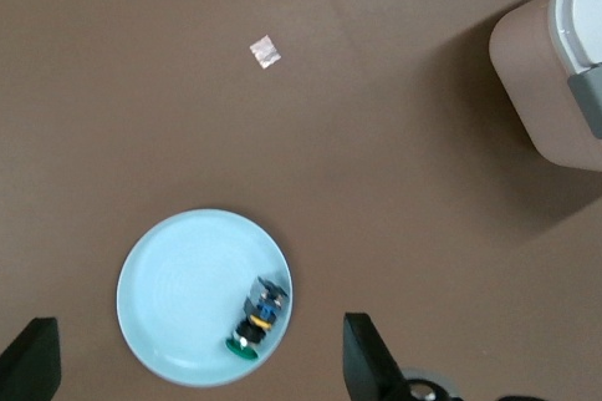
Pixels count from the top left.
lateral offset of the light blue plate seen at <183, 287> from the gripper fingers? No need to be exact.
Answer: 46 mm left.
how far left-right is the tiny scrap seen at <266, 52> relative to the hand
No need to be exact.
Answer: Around 45 mm right.
Q: Based on the wrist camera image, which vertical direction must the end effector shift to point directly at the tiny scrap seen at <266, 52>?
Answer: I'd say up.
Give the along-axis distance from the fingertip plane to the tiny scrap seen at <266, 52>. No need to be exact.
Answer: 384 mm forward.
At what distance from the camera does the light blue plate seen at <183, 287> appear? No need to be exact.
Answer: Around 520 mm.
